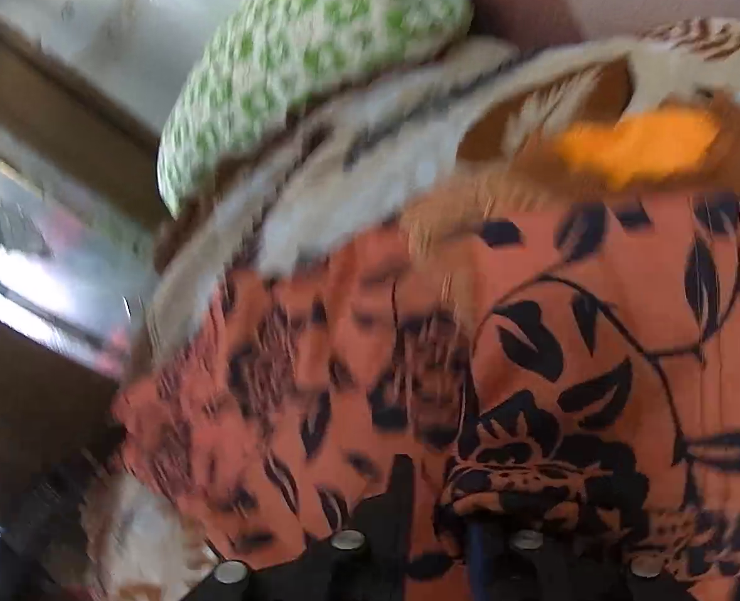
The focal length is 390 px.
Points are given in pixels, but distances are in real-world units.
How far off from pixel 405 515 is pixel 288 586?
34 millimetres

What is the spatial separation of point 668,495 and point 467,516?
0.190ft

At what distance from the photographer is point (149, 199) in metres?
0.878

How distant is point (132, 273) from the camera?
2.764ft

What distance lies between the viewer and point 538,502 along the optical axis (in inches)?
2.88

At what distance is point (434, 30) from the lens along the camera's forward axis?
0.963ft

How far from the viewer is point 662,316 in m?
0.086

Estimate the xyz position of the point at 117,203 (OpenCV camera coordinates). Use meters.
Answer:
(-0.648, -0.271, 0.813)

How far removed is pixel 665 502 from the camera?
71mm

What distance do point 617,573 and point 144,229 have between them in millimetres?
1068

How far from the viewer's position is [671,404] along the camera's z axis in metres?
0.079

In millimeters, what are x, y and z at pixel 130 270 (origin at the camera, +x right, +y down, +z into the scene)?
(-605, -98, 837)

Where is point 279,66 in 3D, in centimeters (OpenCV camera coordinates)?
(-11.0, -26.7, 37.1)

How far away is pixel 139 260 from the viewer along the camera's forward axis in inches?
33.77

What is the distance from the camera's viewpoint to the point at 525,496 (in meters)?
0.075
